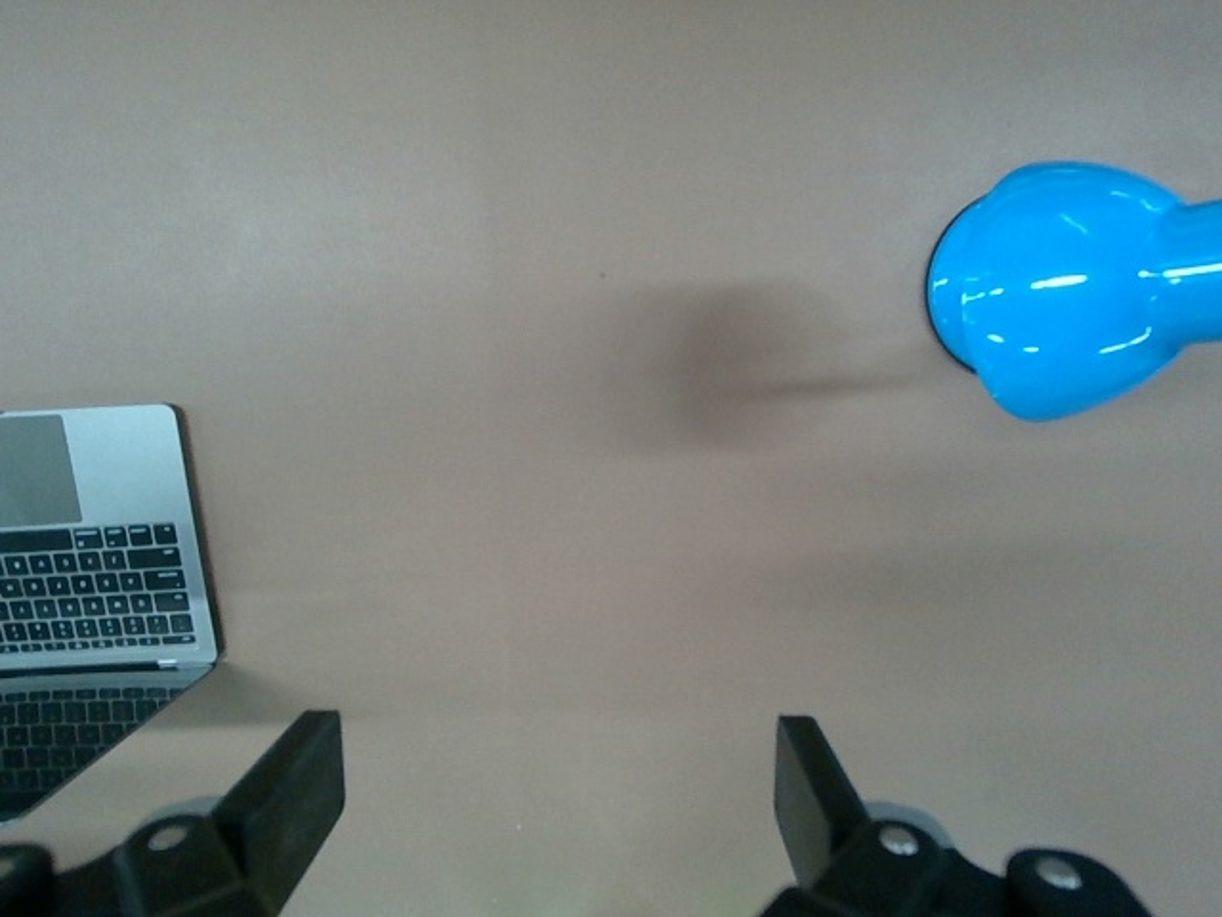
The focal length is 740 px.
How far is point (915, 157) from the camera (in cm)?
52.7
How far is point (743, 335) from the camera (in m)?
0.551
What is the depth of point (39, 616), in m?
0.581
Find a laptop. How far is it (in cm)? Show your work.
Pixel: (107, 610)
Opposite edges: (111, 407), (111, 746)
Apparent size = 746 - 407 = 339 px
Physical size ≈ 24.2 cm
Distance = focal length * physical size / apparent size = 740 * 24.2 / 339 = 52.8 cm
